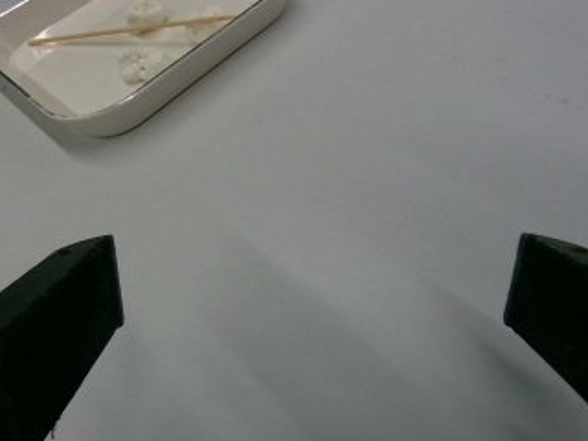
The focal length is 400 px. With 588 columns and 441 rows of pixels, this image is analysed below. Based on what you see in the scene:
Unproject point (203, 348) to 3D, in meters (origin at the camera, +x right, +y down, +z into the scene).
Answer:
(-0.027, 0.038, 0.118)

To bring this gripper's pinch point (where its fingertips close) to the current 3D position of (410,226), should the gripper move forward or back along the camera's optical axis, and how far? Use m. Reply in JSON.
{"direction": "forward", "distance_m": 0.020}

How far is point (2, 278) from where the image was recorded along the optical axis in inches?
5.64

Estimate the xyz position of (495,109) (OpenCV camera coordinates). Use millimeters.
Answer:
(77, -43, 157)

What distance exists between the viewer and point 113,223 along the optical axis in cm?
15.1

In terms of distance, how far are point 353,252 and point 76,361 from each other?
0.09 meters

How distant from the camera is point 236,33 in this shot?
19.4 centimetres

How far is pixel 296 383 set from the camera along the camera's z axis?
0.11 m

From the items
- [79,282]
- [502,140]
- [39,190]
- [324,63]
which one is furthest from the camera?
[324,63]

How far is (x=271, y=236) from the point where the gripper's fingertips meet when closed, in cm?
2.8

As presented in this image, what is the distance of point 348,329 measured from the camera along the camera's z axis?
0.12 m

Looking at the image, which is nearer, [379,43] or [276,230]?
[276,230]

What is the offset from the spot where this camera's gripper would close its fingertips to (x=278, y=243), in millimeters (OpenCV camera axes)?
(-9, 1, 23)

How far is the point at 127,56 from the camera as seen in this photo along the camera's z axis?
0.21 meters

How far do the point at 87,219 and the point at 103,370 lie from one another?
6.3cm

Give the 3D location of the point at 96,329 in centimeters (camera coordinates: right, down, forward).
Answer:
(-3.9, 2.2, 7.6)

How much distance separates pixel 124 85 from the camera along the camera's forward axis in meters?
0.20

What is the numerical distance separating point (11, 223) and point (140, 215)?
59 millimetres

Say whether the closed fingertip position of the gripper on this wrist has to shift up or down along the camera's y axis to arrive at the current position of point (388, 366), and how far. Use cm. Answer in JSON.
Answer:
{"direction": "down", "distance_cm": 3.3}

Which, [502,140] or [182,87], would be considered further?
[182,87]

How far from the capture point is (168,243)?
0.14 metres

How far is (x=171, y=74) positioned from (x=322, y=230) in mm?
102

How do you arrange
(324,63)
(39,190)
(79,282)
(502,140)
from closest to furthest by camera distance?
(79,282), (502,140), (39,190), (324,63)

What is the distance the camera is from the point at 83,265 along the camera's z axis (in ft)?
0.24

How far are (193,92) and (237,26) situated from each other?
0.04 metres

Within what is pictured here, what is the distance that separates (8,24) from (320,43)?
19.6cm
